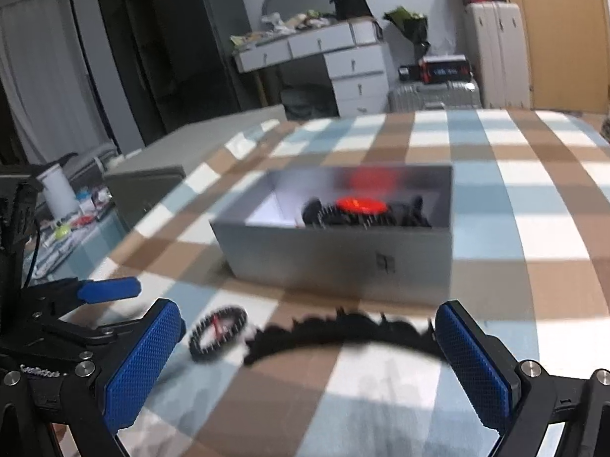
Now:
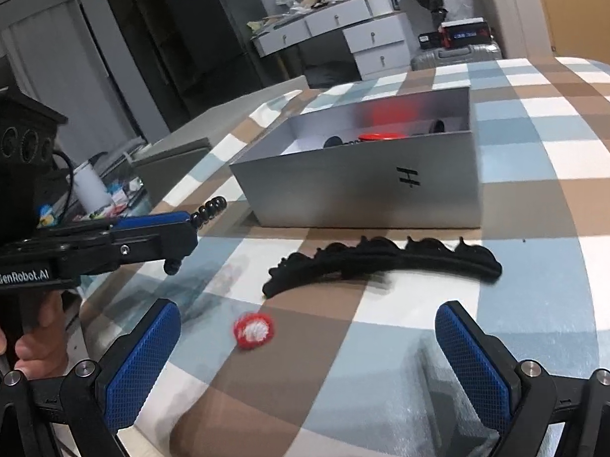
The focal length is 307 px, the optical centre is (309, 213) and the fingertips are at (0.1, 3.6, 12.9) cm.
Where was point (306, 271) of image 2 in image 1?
[283, 343]
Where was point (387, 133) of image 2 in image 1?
[366, 200]
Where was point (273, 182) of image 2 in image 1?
[251, 245]
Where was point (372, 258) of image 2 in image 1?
[347, 334]
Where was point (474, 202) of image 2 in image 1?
[445, 284]
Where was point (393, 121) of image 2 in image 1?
[372, 187]
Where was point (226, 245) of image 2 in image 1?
[201, 295]
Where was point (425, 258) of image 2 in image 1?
[396, 338]
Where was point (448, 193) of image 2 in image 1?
[422, 279]
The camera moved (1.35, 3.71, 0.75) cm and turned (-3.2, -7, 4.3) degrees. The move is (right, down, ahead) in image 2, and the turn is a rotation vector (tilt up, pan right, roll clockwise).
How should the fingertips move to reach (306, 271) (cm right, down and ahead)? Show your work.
Same point in image 1: (283, 343)
Lens distortion: too large to triangulate
Depth ≈ 18.1 cm
Right of the camera = (x − centre x) × depth / focal length = (306 − 309) × 18.1 / 307 = -0.2 cm
Down from the camera = (y − centre y) × depth / focal length = (271 − 213) × 18.1 / 307 = 3.4 cm
From the fingertips = (right, down, depth) − fingertips = (-0.2, 3.4, 18.1) − (0.1, 3.6, 12.9) = (-0.3, -0.2, 5.2) cm
Is that point where the fingertips would close? no
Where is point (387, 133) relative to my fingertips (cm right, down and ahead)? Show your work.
Same point in image 1: (366, 200)
Lens distortion: too large to triangulate
Depth ≈ 26.0 cm
Right of the camera ≈ 6.9 cm
Down from the camera ≈ -7.1 cm
From the fingertips = (right, down, depth) − fingertips = (6.9, -7.1, 26.0) − (0.1, 3.6, 12.9) = (6.8, -10.7, 13.1) cm
Is that point where the fingertips would close? no
